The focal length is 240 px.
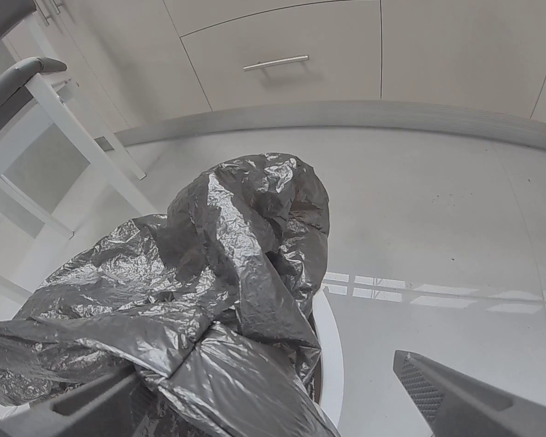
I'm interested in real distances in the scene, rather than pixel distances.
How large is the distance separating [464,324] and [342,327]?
0.643 ft

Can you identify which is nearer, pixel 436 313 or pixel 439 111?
pixel 436 313

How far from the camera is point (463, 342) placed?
271 mm

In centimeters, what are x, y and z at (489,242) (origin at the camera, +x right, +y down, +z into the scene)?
(40.3, 3.7, 34.9)

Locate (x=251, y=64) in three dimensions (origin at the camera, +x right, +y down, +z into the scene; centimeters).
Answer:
(-5.1, -36.4, 51.7)

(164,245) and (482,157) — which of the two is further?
(482,157)

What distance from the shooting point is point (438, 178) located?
46.3cm

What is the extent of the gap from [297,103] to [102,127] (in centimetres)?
55.6

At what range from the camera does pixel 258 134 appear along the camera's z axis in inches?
28.55

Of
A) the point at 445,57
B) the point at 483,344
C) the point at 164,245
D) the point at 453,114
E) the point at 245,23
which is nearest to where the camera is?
the point at 164,245

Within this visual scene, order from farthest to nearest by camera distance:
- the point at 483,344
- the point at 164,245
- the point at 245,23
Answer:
the point at 245,23
the point at 483,344
the point at 164,245

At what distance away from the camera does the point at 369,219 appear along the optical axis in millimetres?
445

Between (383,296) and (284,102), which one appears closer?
(383,296)

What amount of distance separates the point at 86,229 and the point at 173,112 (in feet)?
1.58

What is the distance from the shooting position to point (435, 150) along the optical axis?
0.52 metres

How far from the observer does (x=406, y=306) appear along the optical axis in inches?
13.01

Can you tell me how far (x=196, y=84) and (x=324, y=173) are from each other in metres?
0.42

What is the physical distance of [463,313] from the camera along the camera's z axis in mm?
296

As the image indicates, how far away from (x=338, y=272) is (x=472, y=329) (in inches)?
9.45

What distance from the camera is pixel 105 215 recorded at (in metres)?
0.69

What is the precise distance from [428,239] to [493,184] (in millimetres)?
241

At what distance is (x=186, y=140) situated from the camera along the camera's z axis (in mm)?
828

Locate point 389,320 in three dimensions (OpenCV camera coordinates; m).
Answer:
(0.180, 0.155, 0.326)
